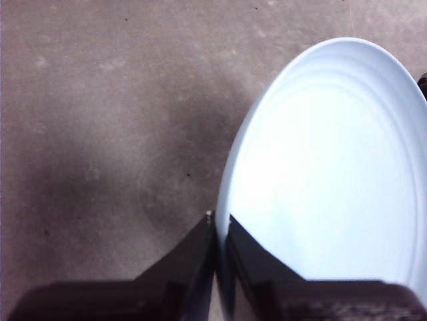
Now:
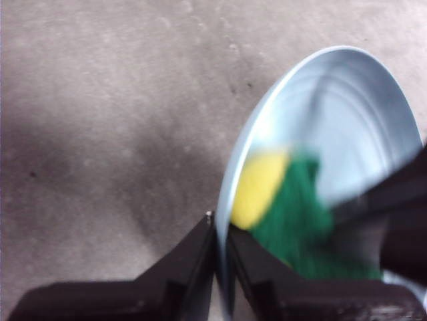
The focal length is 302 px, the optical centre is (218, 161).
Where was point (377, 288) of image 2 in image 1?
on the gripper
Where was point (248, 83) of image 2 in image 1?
hidden
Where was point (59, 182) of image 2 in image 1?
[202, 181]
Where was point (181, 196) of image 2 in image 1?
hidden
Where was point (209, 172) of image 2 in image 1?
hidden
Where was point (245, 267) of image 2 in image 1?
on the gripper
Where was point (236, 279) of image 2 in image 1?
on the gripper
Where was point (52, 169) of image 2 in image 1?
[198, 173]
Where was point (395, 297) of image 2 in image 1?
on the gripper
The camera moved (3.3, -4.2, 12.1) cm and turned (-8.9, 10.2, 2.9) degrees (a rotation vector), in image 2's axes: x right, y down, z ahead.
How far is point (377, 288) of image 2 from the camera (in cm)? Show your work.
Match in image 1: it moves with the camera, so can't triangulate
Estimated depth ≈ 5.6 cm
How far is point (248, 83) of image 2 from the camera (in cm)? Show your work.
Match in image 1: hidden, so can't triangulate
Estimated depth ≈ 33.3 cm
